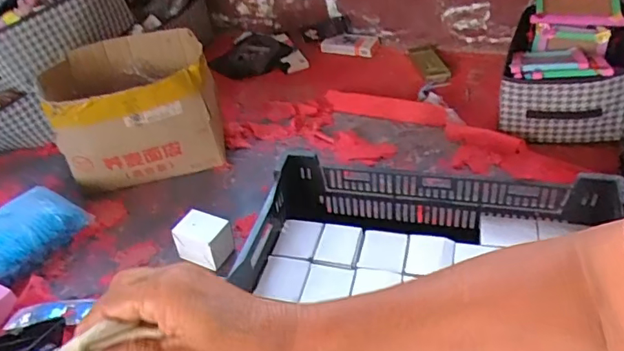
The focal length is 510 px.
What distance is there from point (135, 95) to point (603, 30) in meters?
1.149

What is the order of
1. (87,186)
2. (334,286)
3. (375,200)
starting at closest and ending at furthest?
(334,286), (375,200), (87,186)

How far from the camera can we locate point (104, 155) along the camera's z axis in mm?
1152

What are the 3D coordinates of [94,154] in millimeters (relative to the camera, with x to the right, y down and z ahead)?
(-495, -48, 1147)

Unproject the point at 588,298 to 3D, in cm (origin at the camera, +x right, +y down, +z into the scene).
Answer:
(15.9, 7.1, 29.5)

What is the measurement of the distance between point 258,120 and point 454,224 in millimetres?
649

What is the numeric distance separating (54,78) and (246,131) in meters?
0.480

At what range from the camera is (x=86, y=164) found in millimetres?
1167

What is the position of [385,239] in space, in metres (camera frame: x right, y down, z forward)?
(0.135, 0.118, 0.932)

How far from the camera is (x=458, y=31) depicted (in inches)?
64.34

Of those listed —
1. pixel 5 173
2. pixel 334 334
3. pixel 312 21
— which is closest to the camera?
pixel 334 334

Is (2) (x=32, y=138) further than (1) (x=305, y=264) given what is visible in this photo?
Yes

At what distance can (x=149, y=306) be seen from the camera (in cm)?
26.5

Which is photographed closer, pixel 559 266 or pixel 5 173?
pixel 559 266

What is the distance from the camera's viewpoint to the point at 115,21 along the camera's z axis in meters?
1.416

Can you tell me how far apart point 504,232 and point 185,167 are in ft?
2.411

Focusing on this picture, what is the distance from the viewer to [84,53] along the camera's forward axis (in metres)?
1.276

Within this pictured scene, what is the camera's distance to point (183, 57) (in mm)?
1361

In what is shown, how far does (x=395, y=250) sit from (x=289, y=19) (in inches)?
43.03

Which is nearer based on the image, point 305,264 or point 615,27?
point 305,264

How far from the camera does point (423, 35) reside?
163.5 centimetres

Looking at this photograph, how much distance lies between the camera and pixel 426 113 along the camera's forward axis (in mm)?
1352

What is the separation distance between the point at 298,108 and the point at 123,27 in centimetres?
55.6
